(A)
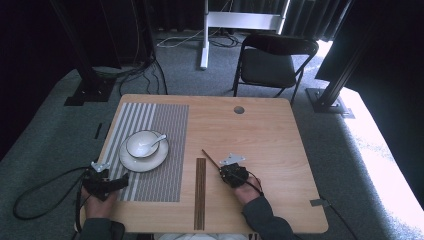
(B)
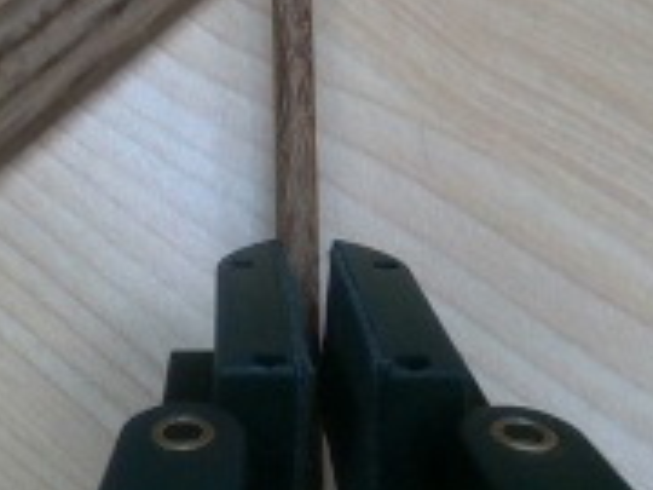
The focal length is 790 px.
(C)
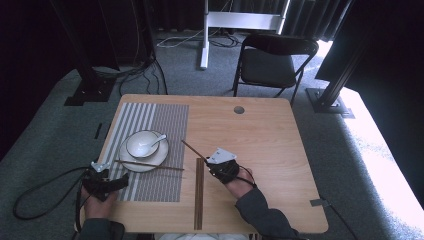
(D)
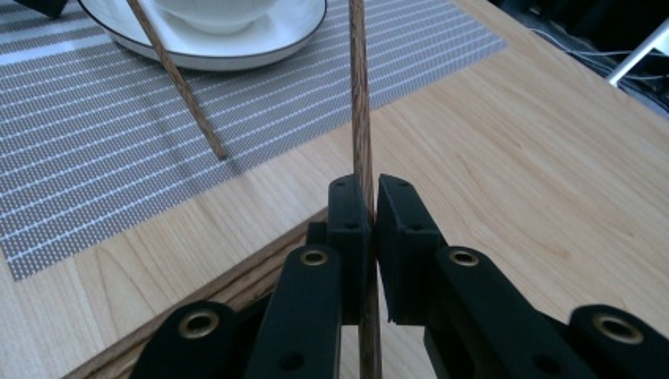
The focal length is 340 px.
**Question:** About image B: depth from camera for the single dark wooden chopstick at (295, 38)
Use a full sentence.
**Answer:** From where the picture was taken, the single dark wooden chopstick at (295, 38) is about 13.5 cm away.

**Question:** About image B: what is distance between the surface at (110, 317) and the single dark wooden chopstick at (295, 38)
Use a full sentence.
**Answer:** A string stretched from the surface at (110, 317) to the single dark wooden chopstick at (295, 38) would measure 5.6 cm.

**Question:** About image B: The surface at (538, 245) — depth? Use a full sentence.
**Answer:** The distance from the camera to the surface at (538, 245) is 13.7 cm.

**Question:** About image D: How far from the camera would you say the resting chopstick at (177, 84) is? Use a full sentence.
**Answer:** Along the camera's viewing axis, the resting chopstick at (177, 84) is 20.5 cm out.

